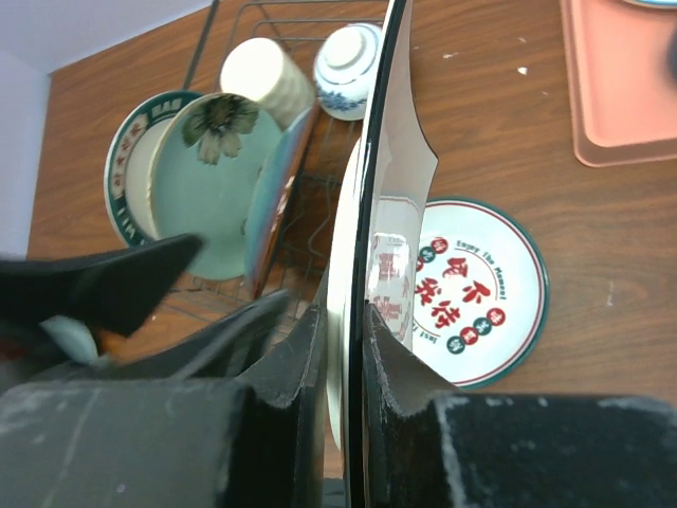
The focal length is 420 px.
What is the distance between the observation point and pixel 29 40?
2.453ft

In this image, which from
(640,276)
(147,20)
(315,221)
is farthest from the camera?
(147,20)

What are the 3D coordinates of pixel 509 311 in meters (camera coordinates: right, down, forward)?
(0.162, 0.051, 0.414)

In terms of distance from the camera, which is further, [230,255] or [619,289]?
[230,255]

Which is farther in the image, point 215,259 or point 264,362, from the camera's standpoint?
point 215,259

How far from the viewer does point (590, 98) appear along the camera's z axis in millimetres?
398

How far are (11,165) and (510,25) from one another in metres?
0.85

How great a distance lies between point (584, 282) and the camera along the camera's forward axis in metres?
0.40

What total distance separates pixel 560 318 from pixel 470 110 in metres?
0.25

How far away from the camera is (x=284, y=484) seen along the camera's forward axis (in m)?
0.06

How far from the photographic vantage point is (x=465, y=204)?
43.9 cm

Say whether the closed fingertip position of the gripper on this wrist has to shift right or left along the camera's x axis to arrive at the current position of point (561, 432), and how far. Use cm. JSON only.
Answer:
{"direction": "right", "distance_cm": 1.8}

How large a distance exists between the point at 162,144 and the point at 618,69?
0.45 m

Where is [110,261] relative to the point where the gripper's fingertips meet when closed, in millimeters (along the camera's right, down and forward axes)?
(-126, -17, 73)

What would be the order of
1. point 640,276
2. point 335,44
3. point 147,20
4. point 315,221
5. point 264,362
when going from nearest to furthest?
point 264,362
point 640,276
point 335,44
point 315,221
point 147,20

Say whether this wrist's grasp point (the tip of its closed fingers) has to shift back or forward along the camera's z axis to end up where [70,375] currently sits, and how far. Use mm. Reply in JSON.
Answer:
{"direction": "forward", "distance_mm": 20}

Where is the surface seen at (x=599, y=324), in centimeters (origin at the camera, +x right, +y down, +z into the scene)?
(23.8, 6.0, 38.9)

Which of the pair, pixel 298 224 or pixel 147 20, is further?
pixel 147 20

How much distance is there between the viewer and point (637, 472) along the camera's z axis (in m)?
0.03

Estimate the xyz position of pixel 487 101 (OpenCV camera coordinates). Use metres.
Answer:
(0.160, -0.182, 0.472)

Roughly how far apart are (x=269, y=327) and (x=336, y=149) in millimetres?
358

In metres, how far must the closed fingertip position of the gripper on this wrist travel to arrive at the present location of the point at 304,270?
0.37

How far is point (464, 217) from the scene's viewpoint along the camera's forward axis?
441mm

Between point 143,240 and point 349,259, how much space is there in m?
0.39

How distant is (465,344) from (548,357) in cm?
7.8

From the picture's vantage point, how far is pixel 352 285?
0.391ft

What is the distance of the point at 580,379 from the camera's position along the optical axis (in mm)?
386
